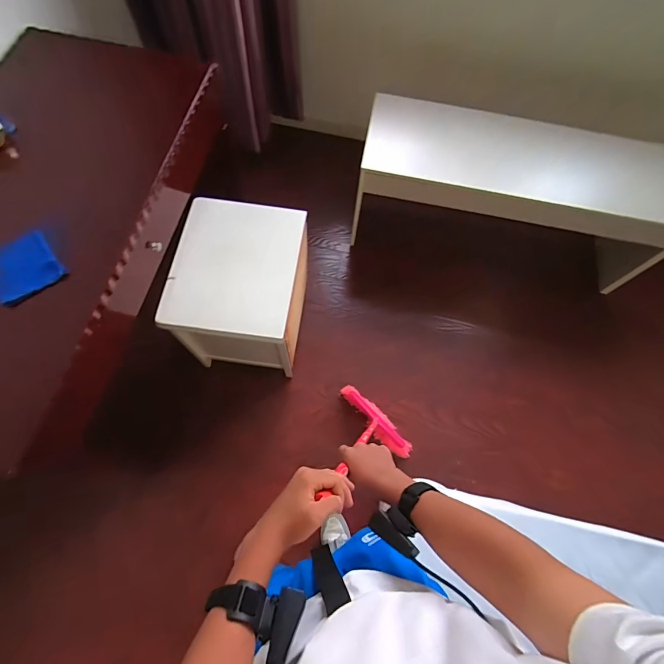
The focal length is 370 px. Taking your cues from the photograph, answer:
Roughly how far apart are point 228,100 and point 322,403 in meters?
1.322

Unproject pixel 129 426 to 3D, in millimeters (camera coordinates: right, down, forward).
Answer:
(-725, 338, 1334)

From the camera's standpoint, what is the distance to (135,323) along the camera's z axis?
52.62 inches

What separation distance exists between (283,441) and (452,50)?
5.682ft

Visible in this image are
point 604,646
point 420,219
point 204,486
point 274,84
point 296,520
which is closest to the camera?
point 604,646

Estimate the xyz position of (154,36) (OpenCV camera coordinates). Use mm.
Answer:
(-772, -1284, 1622)

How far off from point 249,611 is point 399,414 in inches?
47.62

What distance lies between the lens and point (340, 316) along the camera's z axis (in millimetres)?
1690

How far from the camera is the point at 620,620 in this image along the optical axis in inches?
10.38

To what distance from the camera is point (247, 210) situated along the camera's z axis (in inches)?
48.56

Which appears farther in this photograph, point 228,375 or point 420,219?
point 420,219

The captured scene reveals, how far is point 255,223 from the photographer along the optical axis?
1.221 meters

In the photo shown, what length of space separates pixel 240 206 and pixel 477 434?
117.5cm

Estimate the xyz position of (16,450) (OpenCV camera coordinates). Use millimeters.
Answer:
(-1054, 395, 1247)

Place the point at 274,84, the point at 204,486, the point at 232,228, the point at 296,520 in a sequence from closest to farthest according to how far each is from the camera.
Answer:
the point at 296,520, the point at 232,228, the point at 204,486, the point at 274,84

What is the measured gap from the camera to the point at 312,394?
4.824 feet

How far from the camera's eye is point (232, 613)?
381mm

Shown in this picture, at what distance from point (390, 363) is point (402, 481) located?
42.46 inches

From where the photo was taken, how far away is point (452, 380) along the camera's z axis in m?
1.538

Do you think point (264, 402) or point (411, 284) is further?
point (411, 284)

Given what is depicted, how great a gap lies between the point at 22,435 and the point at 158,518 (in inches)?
20.76

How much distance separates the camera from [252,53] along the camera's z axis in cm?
150.8

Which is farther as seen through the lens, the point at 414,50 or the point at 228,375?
the point at 414,50
